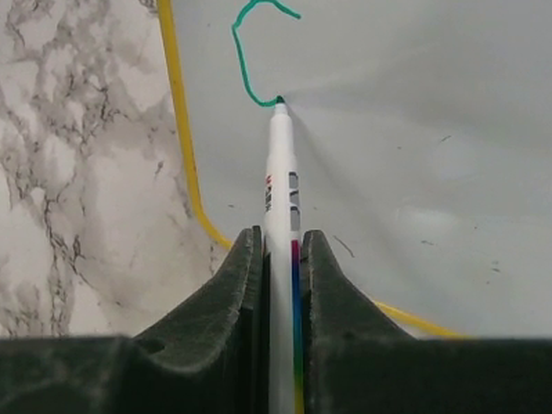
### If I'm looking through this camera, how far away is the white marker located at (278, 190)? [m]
Somewhere near 0.157 m.

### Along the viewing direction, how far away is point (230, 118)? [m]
0.226 m, roughly.

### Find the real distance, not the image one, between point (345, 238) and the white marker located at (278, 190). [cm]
Best guess: 8.7 cm.

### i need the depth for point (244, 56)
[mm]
That's 199 mm.

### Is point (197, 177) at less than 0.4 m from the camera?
Yes.

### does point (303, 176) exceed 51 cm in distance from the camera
No.

